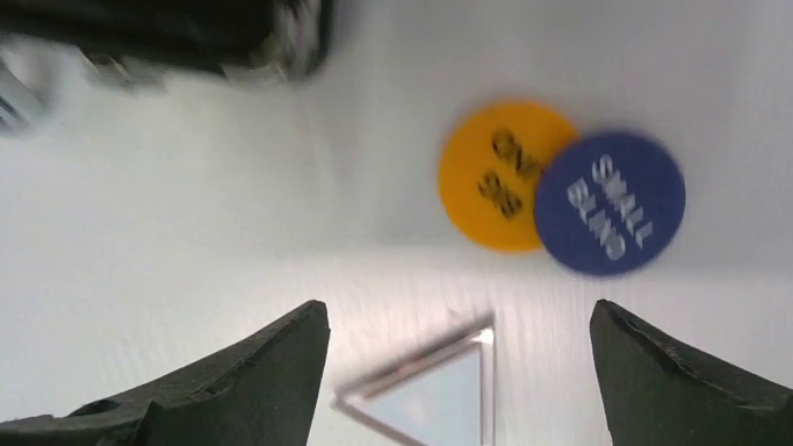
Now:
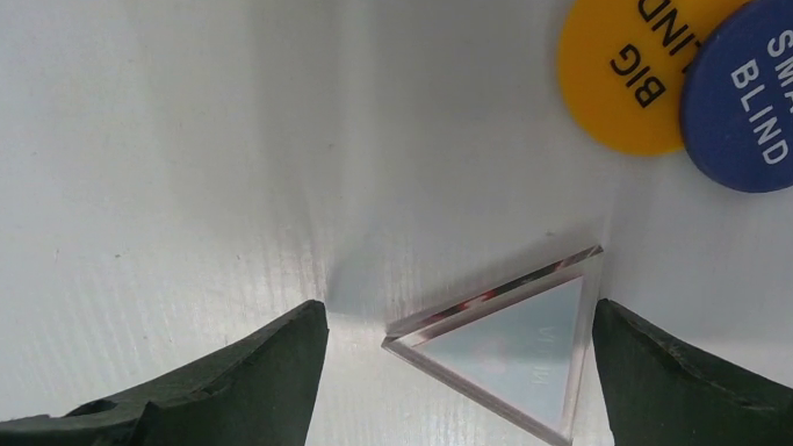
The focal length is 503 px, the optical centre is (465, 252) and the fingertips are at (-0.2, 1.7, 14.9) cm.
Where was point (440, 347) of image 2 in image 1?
[377, 404]
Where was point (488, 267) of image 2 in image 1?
[410, 339]
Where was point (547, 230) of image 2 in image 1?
[450, 310]
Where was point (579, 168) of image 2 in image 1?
[468, 263]
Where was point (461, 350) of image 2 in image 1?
[394, 406]
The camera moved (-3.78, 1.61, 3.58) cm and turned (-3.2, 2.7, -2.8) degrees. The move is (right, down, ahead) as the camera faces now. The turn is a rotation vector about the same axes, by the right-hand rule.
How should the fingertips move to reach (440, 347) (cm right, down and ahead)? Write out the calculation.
In image 1: (377, 404)
Lens distortion: small
Corrected for the turn = (377, 404) rotated by (3.2, -2.7, 2.8) degrees = (347, 370)
Disparity in x = 347 - 440 = -93 px
Pixels from centre = 347 - 465 = -118 px
Depth = (focal length · move right - pixels from centre · move ahead) / disparity = (503 · (-3.78) - (-118) · 3.58) / (-93) = (-1901.34 - (-422.44)) / (-93) = -1478.9 / (-93) = 15.9 cm
Right of the camera = (x - centre x) · depth / focal length = (440 - 465) · 15.9 / 503 = -0.8 cm
Down from the camera = (y - centre y) · depth / focal length = (347 - 252) · 15.9 / 503 = 3.0 cm
Offset = (right, down, depth) - fingertips = (-0.8, 3.0, 15.9) - (-0.2, 1.7, 14.9) = (-0.6, 1.3, 1.0) cm
Between the fingers? maybe
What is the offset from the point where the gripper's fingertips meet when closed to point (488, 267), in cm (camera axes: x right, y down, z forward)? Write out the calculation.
In image 1: (410, 339)
Lens distortion: small
Corrected for the turn = (410, 339) rotated by (3.2, -2.7, 2.8) degrees = (383, 307)
Disparity in x = 383 - 488 = -105 px
Pixels from centre = 383 - 465 = -82 px
Depth = (focal length · move right - pixels from centre · move ahead) / disparity = (503 · (-3.78) - (-82) · 3.58) / (-105) = (-1901.34 - (-293.56)) / (-105) = -1607.78 / (-105) = 15.3 cm
Right of the camera = (x - centre x) · depth / focal length = (488 - 465) · 15.3 / 503 = 0.7 cm
Down from the camera = (y - centre y) · depth / focal length = (267 - 252) · 15.3 / 503 = 0.5 cm
Offset = (right, down, depth) - fingertips = (0.7, 0.5, 15.3) - (-0.2, 1.7, 14.9) = (0.9, -1.2, 0.4) cm
Between the fingers? maybe
